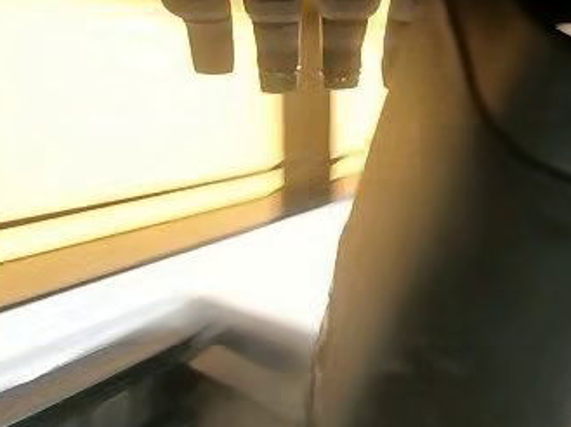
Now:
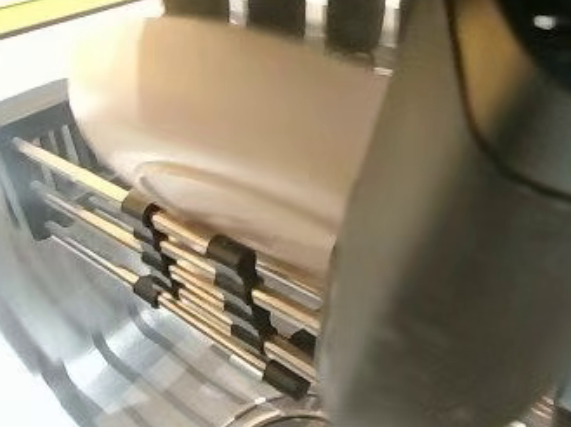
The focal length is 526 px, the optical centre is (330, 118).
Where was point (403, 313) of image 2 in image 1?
on the gripper
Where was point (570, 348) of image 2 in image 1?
on the gripper
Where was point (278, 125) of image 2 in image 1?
out of view
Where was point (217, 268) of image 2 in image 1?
out of view
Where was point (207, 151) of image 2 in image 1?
out of view
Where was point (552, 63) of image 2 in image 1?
on the gripper
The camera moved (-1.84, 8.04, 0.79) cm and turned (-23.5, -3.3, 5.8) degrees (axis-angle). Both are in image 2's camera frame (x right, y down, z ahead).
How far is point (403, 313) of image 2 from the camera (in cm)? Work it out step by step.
Match in image 1: it moves with the camera, so can't triangulate
Estimated depth: about 7.3 cm
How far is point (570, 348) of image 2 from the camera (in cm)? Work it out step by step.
Match in image 1: it moves with the camera, so can't triangulate
Estimated depth: about 7.1 cm
